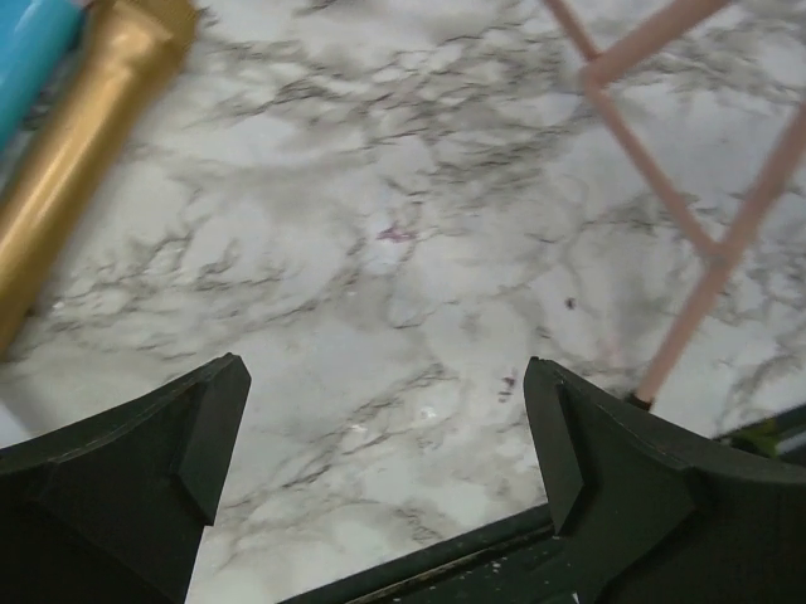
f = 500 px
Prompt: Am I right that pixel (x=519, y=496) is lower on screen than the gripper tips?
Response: yes

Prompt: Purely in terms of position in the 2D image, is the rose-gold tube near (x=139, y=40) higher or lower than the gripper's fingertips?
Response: higher

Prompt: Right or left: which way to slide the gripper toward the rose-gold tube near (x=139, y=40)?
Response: left

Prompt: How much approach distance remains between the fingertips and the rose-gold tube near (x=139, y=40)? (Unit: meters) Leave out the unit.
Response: 0.175

